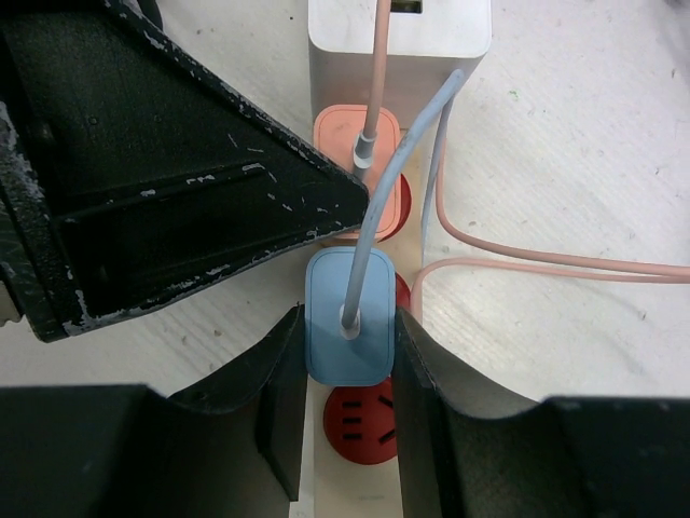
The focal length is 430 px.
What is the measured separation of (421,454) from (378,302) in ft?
0.179

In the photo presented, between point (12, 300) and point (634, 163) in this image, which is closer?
point (12, 300)

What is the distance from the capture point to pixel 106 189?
0.295 ft

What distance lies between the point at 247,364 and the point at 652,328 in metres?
0.217

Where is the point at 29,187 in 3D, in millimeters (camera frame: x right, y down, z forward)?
(-57, -14, 74)

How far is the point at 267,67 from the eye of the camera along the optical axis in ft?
0.669

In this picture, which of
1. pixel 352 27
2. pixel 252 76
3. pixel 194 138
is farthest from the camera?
pixel 252 76

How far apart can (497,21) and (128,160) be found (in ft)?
0.661

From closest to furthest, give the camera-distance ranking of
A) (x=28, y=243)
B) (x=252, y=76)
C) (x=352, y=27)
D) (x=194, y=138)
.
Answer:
(x=28, y=243) < (x=194, y=138) < (x=352, y=27) < (x=252, y=76)

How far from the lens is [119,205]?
0.091 m

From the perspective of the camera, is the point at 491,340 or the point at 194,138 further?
the point at 491,340

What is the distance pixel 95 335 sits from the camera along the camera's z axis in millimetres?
194

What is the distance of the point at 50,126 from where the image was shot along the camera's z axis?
8.2cm

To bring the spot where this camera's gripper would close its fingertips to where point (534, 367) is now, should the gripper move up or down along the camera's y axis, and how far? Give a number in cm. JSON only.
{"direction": "down", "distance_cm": 3.3}

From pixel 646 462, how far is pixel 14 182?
0.094 meters

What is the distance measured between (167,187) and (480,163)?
16.1 centimetres

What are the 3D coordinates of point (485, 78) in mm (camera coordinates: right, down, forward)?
(67, -95, 213)

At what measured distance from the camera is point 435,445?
70mm

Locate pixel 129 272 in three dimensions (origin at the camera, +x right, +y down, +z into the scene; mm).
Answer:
(-51, 2, 96)

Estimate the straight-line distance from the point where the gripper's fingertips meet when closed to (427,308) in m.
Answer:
0.069

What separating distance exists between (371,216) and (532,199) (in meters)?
0.131

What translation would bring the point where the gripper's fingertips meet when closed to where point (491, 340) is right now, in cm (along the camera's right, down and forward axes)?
(6.9, 1.9, 6.0)

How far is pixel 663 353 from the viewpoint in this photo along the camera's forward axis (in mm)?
217

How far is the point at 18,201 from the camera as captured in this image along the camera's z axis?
73 mm

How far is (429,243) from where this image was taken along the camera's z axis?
8.19 inches

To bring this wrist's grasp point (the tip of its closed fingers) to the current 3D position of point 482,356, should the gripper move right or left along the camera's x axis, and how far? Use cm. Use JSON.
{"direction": "right", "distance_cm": 6.5}

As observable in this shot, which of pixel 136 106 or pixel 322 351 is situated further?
pixel 322 351
